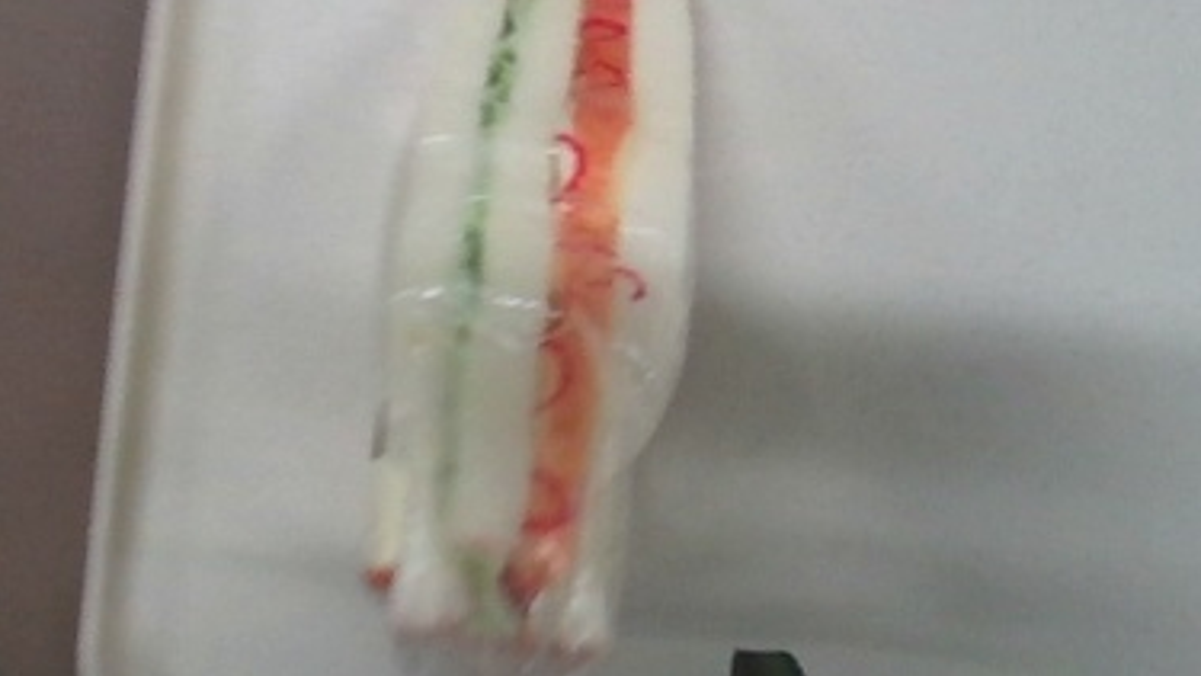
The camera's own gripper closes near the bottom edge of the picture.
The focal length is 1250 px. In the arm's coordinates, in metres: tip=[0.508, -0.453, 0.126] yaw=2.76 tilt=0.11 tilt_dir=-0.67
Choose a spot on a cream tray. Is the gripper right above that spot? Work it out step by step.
Cream tray: pixel (1096, 126)
Spot straight below the gripper: (399, 601)
Error right in the picture ≈ 0.134 m
Error up in the picture ≈ 0.067 m
Picture right, in the arm's axes = (cos(yaw), sin(yaw)) = (cos(2.76), sin(2.76)) = (-0.928, 0.372)
Picture up, in the arm's axes = (-sin(yaw), cos(yaw)) = (-0.372, -0.928)
Move = error right · picture right + error up · picture up = 0.134 · (-0.928, 0.372) + 0.067 · (-0.372, -0.928) = (-0.149, -0.012) m
New position = tip + move = (0.508, -0.453) + (-0.149, -0.012) = (0.359, -0.465) m
Length of the move = √((-0.149)² + (-0.012)²) = 0.149 m
Lined up (within 0.02 m)? 0.149 ≥ 0.02, so no
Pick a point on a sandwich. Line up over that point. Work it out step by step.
Sandwich: pixel (536, 302)
Spot straight below the gripper: (399, 601)
Error right in the picture ≈ 0.019 m
Error up in the picture ≈ 0.040 m
Picture right, in the arm's axes = (cos(yaw), sin(yaw)) = (cos(2.76), sin(2.76)) = (-0.928, 0.372)
Picture up, in the arm's axes = (-sin(yaw), cos(yaw)) = (-0.372, -0.928)
Move = error right · picture right + error up · picture up = 0.019 · (-0.928, 0.372) + 0.040 · (-0.372, -0.928) = (-0.033, -0.030) m
New position = tip + move = (0.508, -0.453) + (-0.033, -0.030) = (0.475, -0.483) m
Length of the move = √((-0.033)² + (-0.030)²) = 0.045 m
Lined up to begin with (within 0.02 m)? 0.045 ≥ 0.02, so no
